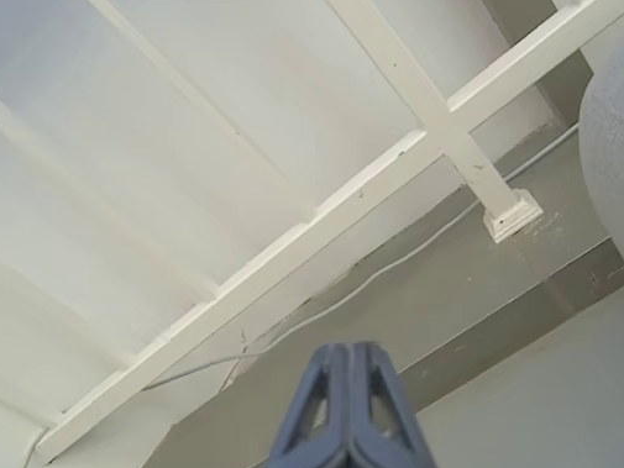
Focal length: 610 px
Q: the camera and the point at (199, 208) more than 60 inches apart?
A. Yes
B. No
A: B.
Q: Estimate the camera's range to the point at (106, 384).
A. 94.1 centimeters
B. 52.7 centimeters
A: A.
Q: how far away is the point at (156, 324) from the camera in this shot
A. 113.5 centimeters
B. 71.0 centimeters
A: A.
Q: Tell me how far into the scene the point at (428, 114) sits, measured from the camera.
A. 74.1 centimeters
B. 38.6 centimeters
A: A.
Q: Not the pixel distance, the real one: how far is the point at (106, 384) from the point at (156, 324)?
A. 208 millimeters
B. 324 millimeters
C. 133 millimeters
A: A.
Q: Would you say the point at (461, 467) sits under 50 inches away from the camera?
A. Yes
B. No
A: A.
